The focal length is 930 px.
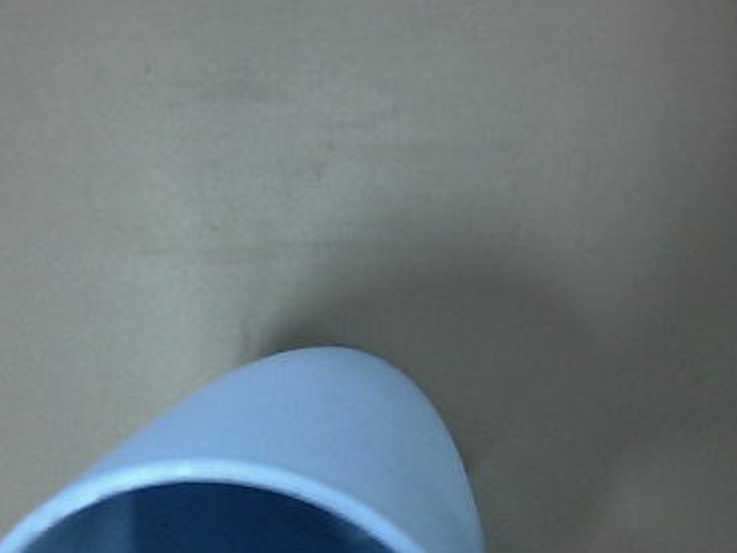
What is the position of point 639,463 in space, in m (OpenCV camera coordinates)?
(0.070, 0.048, 0.236)

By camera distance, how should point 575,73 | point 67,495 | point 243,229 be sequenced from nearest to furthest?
point 67,495, point 575,73, point 243,229

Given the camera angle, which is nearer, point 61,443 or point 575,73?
point 575,73

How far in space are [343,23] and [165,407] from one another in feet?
0.370

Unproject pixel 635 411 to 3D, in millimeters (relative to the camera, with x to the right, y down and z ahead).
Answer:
(68, 35, 234)

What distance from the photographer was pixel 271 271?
243 mm

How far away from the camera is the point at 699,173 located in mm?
221

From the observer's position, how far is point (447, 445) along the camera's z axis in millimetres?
220

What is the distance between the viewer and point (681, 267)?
0.226 meters

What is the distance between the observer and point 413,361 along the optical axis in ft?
0.790

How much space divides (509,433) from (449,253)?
0.050 m

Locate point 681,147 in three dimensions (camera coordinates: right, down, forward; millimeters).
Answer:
(76, -31, 221)

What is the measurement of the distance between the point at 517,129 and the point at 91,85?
110mm

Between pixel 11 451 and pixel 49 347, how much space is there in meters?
0.033

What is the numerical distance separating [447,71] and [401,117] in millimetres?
16

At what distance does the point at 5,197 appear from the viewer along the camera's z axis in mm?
252

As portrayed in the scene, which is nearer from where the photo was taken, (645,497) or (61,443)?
(645,497)

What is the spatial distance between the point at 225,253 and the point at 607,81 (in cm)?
10.6

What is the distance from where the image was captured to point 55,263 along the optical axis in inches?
9.97

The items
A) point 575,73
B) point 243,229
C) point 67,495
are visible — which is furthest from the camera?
point 243,229

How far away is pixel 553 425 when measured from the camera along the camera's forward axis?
0.238 m

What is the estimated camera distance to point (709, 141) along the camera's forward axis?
220 mm
